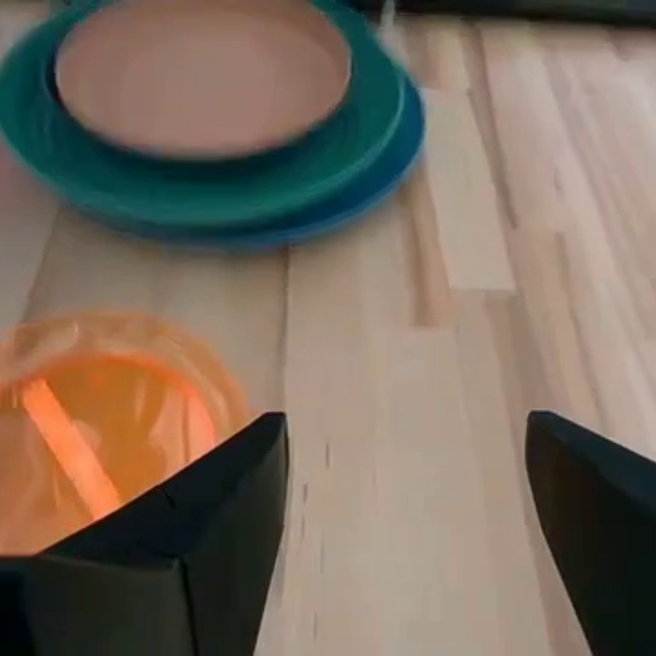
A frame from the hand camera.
[request] if the hand moves 30 cm straight ahead, does it still fall short of the orange plate at <55, 454>
Answer yes or no.
[reply] No
[request] Must the end effector translate rightward to align with the orange plate at <55, 454>? Answer yes or no.
[reply] No
